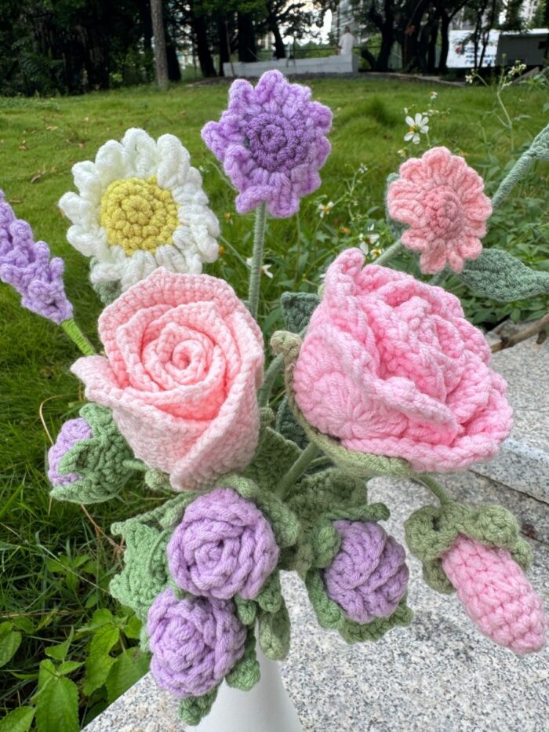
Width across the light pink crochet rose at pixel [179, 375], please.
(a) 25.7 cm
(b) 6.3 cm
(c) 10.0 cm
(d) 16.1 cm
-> (b)
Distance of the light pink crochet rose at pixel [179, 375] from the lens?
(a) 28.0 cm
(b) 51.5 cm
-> (a)
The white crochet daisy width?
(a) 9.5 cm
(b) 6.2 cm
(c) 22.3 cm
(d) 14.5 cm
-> (b)
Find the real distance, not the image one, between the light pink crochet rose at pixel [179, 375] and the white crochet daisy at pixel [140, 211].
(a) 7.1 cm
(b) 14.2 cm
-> (a)
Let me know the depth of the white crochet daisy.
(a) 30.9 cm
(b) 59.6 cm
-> (a)
